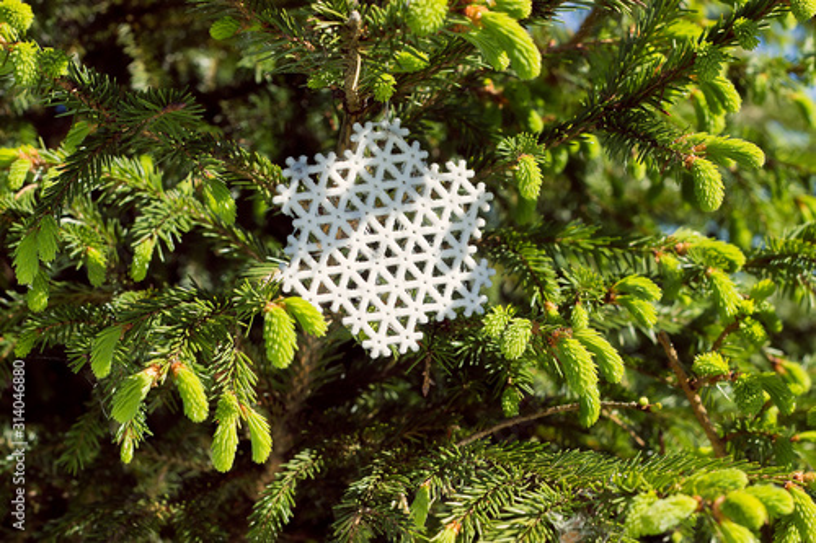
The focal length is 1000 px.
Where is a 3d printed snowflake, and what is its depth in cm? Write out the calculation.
Location: (384, 237)
Edges: (322, 155), (446, 317)
Apparent size = sqrt((446 - 322)^2 + (317 - 155)^2) = 204 px
Actual size: about 8.8 cm
Depth = focal length * actual size / apparent size = 1000 * 8.8 / 204 = 43.1 cm
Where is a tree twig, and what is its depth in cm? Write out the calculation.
Location: (545, 414)
Edges: (457, 442), (650, 406)
Apparent size = sqrt((650 - 457)^2 + (442 - 406)^2) = 196 px
Actual size: about 9.1 cm
Depth = focal length * actual size / apparent size = 1000 * 9.1 / 196 = 46.4 cm
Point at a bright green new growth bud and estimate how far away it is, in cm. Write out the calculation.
Location: (580, 377)
Edges: (567, 336), (594, 423)
Apparent size = sqrt((594 - 567)^2 + (423 - 336)^2) = 91 px
Actual size: about 3.8 cm
Depth = focal length * actual size / apparent size = 1000 * 3.8 / 91 = 41.8 cm
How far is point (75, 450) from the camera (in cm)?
49.4
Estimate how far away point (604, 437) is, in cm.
59.0
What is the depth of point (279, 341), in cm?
39.5
